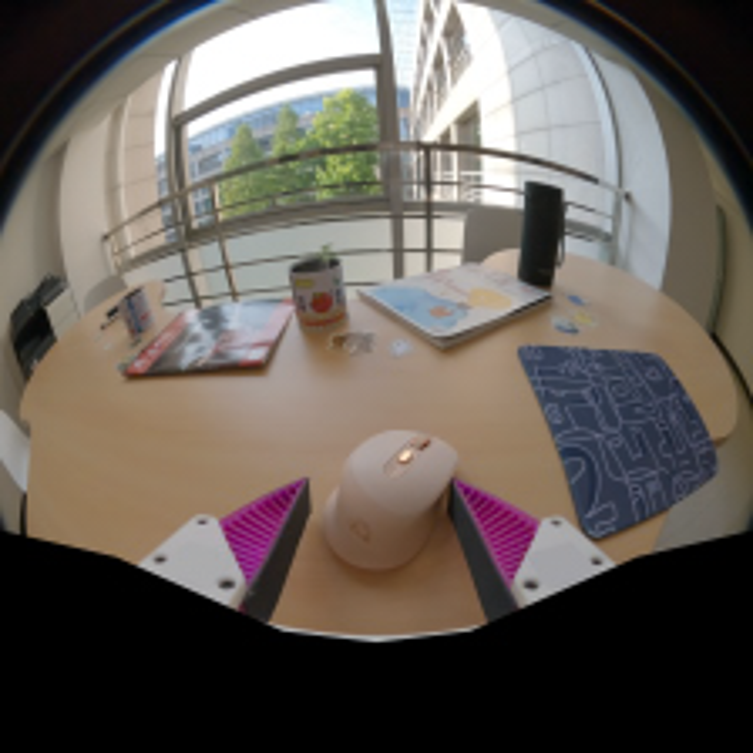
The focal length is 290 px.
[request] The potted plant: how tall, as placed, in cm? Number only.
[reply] 8.9
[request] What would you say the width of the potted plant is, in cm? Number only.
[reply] 6.6
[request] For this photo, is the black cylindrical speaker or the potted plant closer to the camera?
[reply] potted plant
